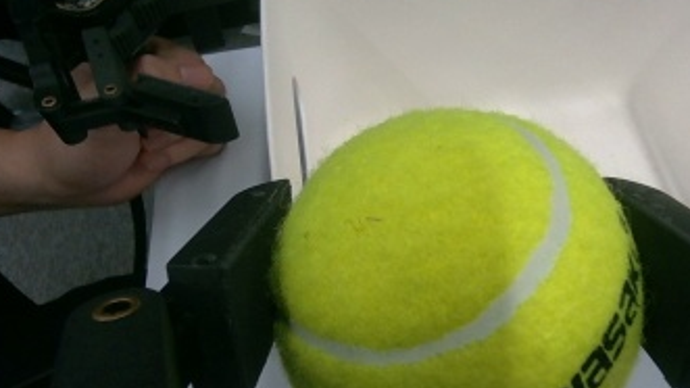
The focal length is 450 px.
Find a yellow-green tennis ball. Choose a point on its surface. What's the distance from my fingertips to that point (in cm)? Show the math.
Where the fingertips would meet: at (447, 253), depth ≈ 11.2 cm
Yellow-green tennis ball: at (459, 322), depth ≈ 6.6 cm
Forward = object depth − fingertip depth = 6.6 − 11.2 = -4.6 cm
Right of the fingertips ≈ -0.2 cm
Down from the fingertips ≈ 0.7 cm
Distance = √(forward² + right² + down²) = √((-4.6)² + (-0.2)² + 0.7²) = 4.7 cm
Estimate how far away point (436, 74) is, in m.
0.303
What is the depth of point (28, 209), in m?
0.296
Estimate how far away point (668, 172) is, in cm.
31.4
